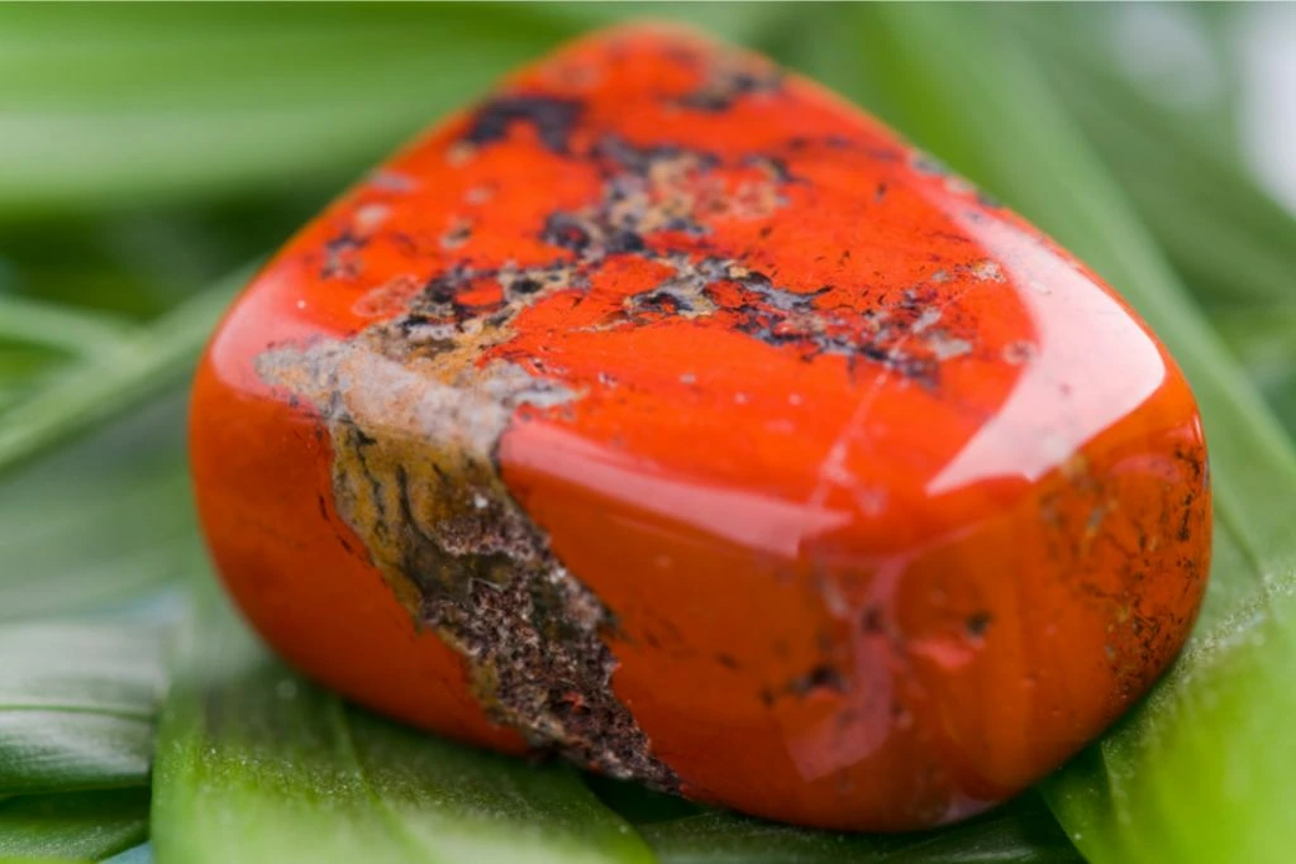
### From the camera, how far is the red jasper stone, in millimeters? No need to be exact. Spell it out.
Fifty-seven millimetres

### Okay, and how long is the red jasper stone, in millimeters? No need to be exact. Spell it out.
Twenty-seven millimetres

